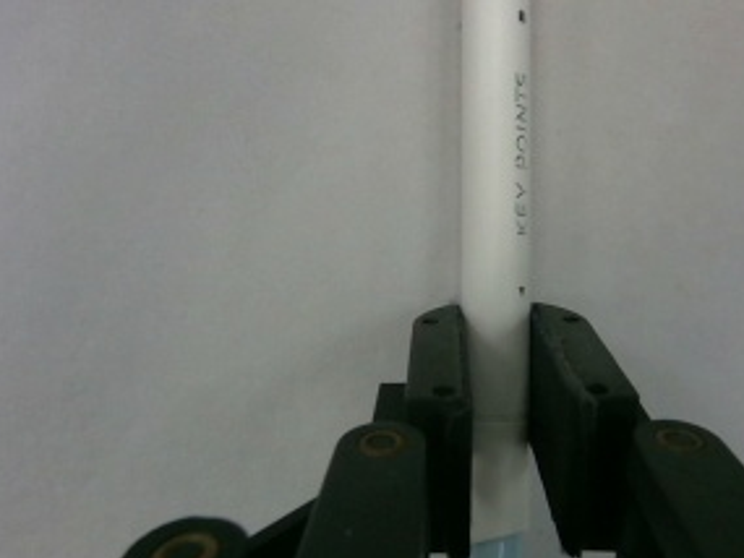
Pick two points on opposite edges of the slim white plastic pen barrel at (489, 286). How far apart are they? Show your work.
True size ≈ 1.0 cm
Opposite edges: (460, 286), (526, 286)
Apparent size = 526 - 460 = 66 px
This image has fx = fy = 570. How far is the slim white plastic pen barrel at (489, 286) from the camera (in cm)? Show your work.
Distance from the camera = focal length · true size / apparent size = 570 · 1.0 / 66 = 8.6 cm
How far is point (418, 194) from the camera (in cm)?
11.0
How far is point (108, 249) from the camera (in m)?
0.106
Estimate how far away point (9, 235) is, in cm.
10.5
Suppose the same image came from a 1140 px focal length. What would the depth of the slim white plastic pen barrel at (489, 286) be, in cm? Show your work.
Distance from the camera = focal length · true size / apparent size = 1140 · 1.0 / 66 = 17.3 cm
